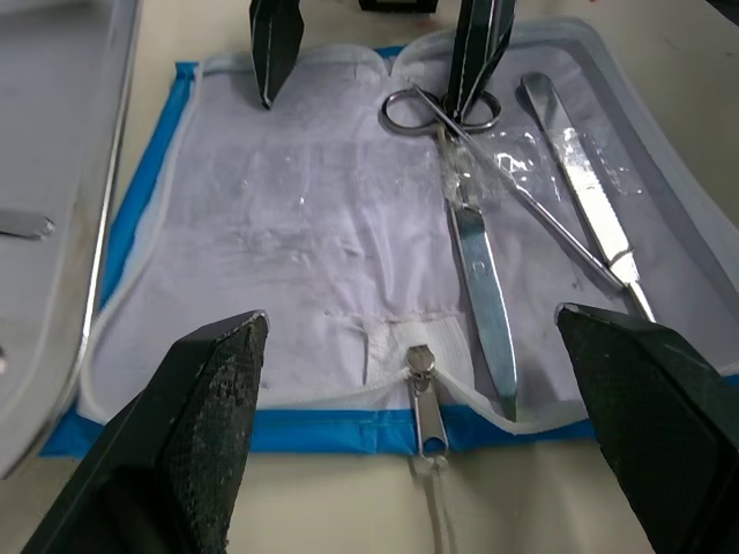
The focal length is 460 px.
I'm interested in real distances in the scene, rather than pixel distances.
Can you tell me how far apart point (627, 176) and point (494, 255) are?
0.174 feet

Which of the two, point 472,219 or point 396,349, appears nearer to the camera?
point 396,349

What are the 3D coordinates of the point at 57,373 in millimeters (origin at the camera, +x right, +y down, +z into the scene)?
(-82, 25, 117)

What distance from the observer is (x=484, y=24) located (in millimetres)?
160

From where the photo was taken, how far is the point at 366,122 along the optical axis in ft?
0.528

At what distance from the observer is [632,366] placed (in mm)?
73

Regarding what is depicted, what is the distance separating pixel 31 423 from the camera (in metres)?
0.109

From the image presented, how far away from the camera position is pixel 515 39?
7.29 inches

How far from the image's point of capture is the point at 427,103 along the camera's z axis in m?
0.168

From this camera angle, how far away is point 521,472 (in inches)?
3.81

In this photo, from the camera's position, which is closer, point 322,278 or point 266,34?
point 322,278

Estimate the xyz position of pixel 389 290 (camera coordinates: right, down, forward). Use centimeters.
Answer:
(0.5, 0.4, 12.0)

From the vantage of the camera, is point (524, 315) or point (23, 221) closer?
point (524, 315)

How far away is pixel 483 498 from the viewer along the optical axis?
0.094m

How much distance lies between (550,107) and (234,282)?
12.3 cm

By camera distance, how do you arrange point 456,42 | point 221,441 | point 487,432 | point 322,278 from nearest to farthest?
point 221,441, point 487,432, point 322,278, point 456,42

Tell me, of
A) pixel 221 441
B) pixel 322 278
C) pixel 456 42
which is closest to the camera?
pixel 221 441

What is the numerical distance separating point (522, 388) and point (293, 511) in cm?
5.7

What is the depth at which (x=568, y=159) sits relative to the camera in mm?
144

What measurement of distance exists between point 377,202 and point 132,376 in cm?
8.2

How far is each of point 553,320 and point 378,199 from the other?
61 mm

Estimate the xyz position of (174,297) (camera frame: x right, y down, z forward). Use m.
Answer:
(-0.053, 0.006, 0.123)

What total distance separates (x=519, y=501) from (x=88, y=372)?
0.107 metres
